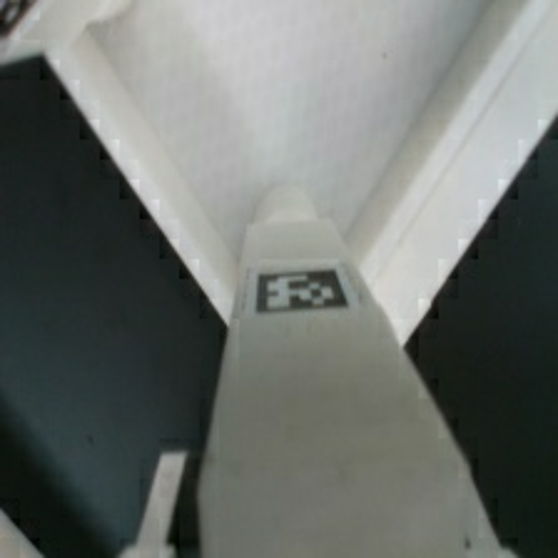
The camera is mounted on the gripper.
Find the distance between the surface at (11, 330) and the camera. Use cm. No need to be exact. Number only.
19
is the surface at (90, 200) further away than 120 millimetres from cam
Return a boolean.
true
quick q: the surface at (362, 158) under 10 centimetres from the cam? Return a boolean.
false
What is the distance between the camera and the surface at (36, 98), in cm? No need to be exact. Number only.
17
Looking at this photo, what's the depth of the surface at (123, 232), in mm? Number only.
179
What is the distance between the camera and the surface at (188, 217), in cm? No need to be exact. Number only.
16
